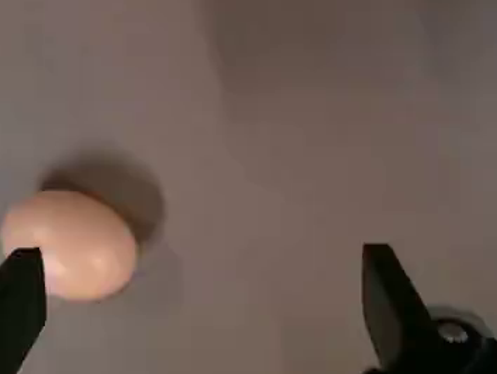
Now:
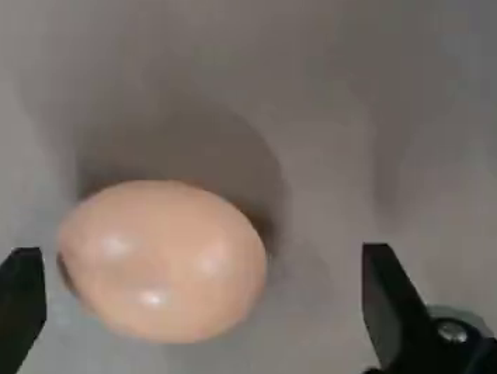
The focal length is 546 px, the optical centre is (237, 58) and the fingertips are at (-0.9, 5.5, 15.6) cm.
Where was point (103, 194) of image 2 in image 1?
[29, 199]
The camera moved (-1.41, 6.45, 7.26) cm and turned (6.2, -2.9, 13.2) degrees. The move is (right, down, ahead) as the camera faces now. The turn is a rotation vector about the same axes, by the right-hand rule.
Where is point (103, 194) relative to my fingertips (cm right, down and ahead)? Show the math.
Same point in image 1: (29, 199)
Lens distortion: small
Corrected for the turn = (29, 199) rotated by (-6.2, 2.9, -13.2) degrees = (98, 303)
Disparity in y = 303 − 194 = 109 px
Pixels from centre = 303 − 58 = 245 px
Depth = (focal length × move down − pixels from centre × move ahead) ÷ disparity = (546 × 6.45 − 245 × 7.26) ÷ 109 = (3521.7 − 1778.7) ÷ 109 = 1743 ÷ 109 = 16.0 cm
Right of the camera = (x − centre x) × depth ÷ focal length = (103 − 237) × 16.0 ÷ 546 = -3.9 cm
Down from the camera = (y − centre y) × depth ÷ focal length = (194 − 58) × 16.0 ÷ 546 = 4.0 cm
Offset = (right, down, depth) − fingertips = (-3.9, 4.0, 16.0) − (-0.9, 5.5, 15.6) = (-3.0, -1.5, 0.4) cm
Would the fingertips close on that exact spot? maybe
